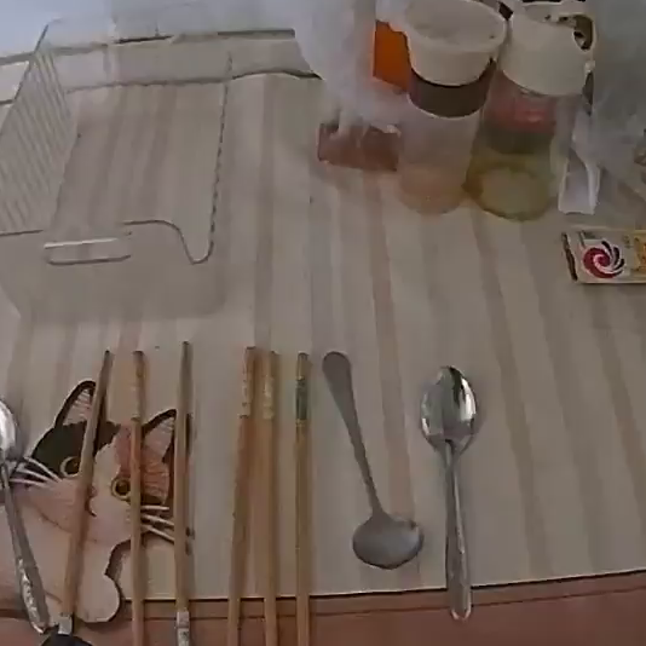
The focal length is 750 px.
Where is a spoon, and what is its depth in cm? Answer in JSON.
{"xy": [451, 416], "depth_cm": 46.7}
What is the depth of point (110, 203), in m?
0.53
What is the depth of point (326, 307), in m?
0.51
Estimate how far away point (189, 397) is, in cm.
46.6
